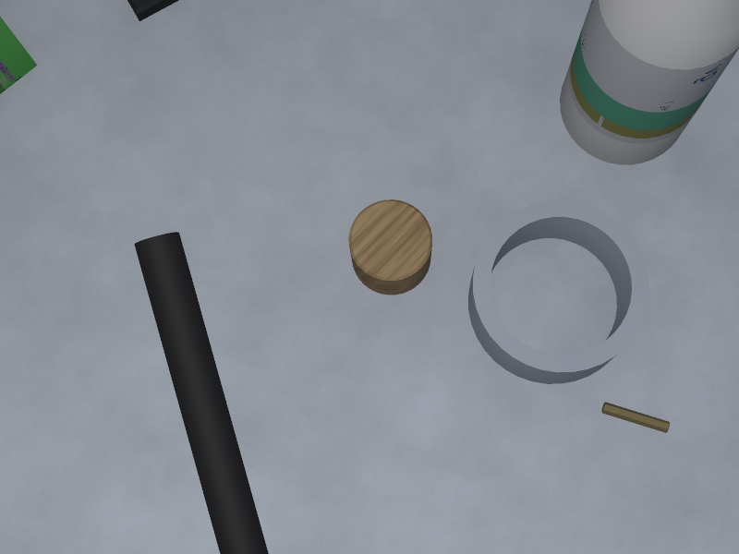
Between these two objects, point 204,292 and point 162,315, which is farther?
point 204,292

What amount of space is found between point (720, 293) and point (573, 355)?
0.370 ft

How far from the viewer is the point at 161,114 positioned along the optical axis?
74.8 centimetres

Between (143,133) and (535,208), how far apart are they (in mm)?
240

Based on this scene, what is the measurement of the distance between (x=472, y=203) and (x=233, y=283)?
0.484ft

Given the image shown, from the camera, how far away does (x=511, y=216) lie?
67.9 centimetres

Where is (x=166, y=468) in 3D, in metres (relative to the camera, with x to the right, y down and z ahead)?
(-0.114, 0.108, 0.703)

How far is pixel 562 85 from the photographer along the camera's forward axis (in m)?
0.745

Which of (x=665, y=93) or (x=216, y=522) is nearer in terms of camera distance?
(x=216, y=522)

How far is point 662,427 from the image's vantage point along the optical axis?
695mm

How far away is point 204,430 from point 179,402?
0.061 ft

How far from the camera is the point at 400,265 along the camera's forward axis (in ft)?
2.233

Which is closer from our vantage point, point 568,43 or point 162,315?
point 162,315

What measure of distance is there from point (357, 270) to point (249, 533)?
0.177 m

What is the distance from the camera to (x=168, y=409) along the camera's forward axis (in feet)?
2.329

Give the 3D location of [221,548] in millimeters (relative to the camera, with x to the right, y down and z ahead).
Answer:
(-69, 127, 582)

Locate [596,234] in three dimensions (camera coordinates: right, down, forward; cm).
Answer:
(12.5, -2.3, 68.9)

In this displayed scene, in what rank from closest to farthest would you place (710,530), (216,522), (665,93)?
(216,522)
(665,93)
(710,530)

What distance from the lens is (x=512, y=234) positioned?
2.222 ft

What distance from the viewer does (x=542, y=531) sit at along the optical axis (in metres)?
0.690

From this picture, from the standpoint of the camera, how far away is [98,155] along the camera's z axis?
743 mm

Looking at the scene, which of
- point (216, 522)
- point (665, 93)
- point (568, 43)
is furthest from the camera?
point (568, 43)

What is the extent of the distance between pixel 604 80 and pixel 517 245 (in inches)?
4.84
